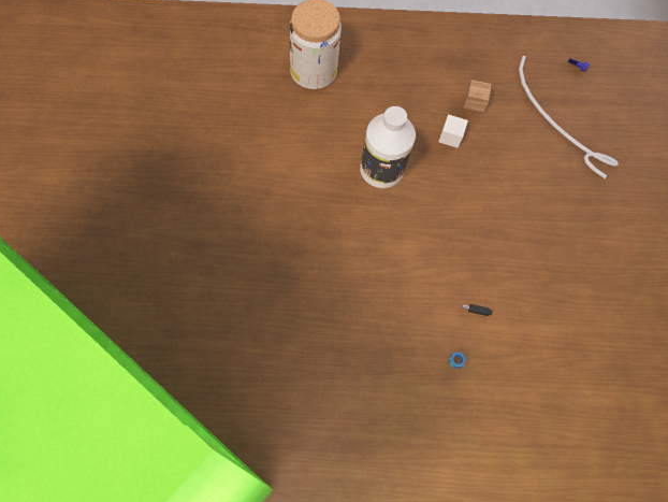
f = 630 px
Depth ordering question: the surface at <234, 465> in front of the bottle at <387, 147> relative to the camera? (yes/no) Yes
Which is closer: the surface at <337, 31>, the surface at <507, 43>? surface at <337, 31>
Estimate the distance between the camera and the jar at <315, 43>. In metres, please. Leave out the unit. 0.913
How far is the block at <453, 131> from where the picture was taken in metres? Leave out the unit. 0.959
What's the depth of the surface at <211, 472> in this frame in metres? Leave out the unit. 0.235
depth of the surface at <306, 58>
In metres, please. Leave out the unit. 0.940
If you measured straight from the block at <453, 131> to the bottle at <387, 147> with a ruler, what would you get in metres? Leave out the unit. 0.152
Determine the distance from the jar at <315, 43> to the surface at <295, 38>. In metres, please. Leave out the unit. 0.030
